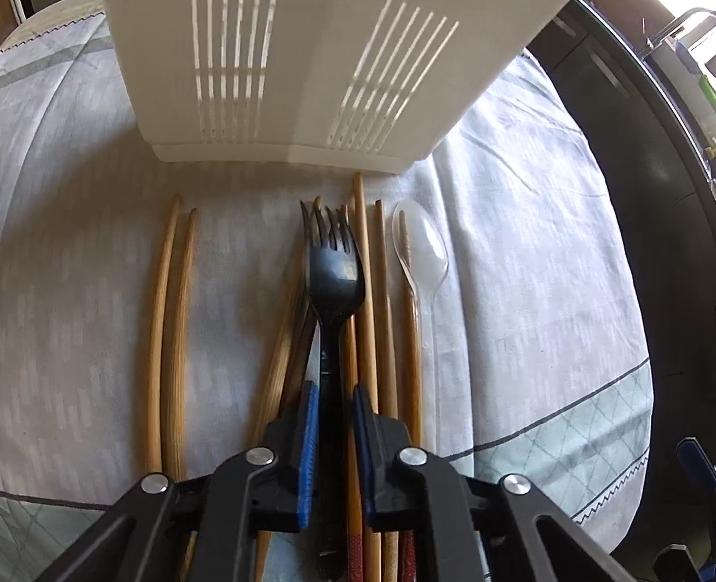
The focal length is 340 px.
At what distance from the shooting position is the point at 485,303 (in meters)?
0.17

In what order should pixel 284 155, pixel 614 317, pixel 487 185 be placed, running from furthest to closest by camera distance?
pixel 614 317 → pixel 487 185 → pixel 284 155

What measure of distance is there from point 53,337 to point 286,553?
5.35 inches

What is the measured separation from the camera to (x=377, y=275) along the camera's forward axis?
0.492 ft

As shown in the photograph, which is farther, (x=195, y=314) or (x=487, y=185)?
(x=487, y=185)

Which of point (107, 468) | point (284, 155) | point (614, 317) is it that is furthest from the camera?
point (614, 317)

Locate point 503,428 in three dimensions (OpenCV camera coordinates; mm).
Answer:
(76, 69, 152)

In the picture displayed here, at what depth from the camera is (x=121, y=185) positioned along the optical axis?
124mm

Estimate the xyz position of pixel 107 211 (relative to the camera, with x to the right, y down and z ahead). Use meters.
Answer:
(-0.112, -0.038, 0.119)

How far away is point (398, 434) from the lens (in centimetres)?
9.0

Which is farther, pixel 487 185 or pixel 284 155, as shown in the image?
pixel 487 185

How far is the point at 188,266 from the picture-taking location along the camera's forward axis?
123 millimetres

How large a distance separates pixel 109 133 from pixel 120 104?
0.02 meters

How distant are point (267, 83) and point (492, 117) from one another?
0.19m

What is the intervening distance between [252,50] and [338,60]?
0.03 meters

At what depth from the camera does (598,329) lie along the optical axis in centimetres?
19.8

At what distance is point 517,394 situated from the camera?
15.9 centimetres

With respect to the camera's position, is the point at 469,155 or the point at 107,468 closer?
the point at 107,468

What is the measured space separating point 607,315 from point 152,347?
11.32 inches

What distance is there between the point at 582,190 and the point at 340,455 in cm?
27.7

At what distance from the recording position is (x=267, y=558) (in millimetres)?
103

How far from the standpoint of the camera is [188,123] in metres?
0.11

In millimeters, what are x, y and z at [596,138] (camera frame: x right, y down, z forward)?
(557, -358, 575)
